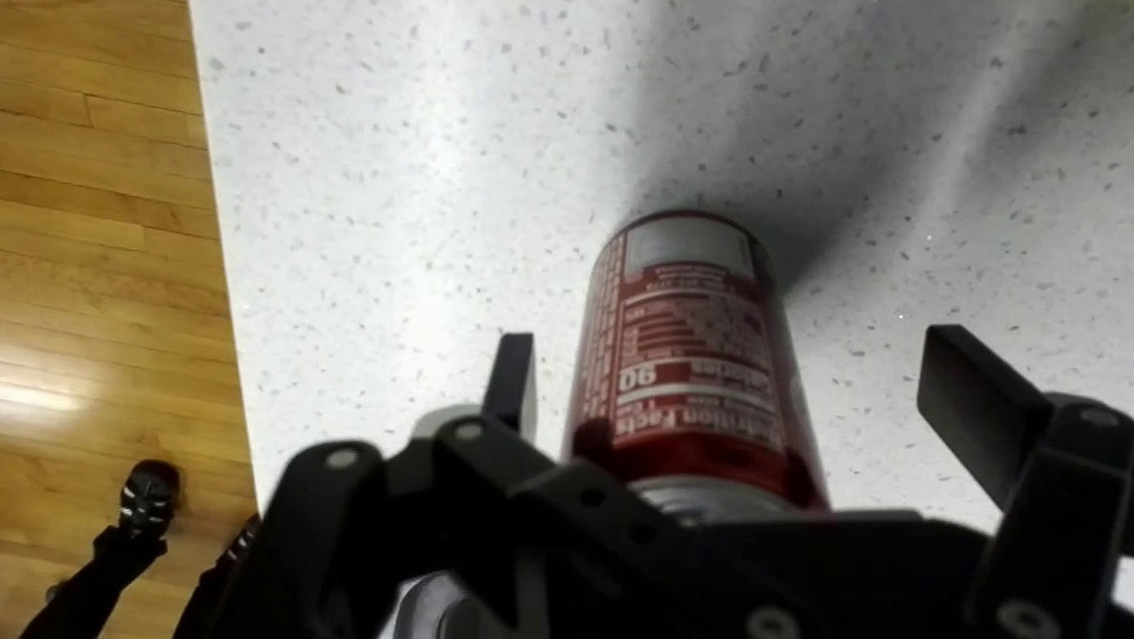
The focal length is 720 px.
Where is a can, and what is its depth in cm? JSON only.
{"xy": [689, 418], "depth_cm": 14.0}
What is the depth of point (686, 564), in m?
0.077
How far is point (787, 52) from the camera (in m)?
0.179
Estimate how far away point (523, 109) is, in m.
0.193
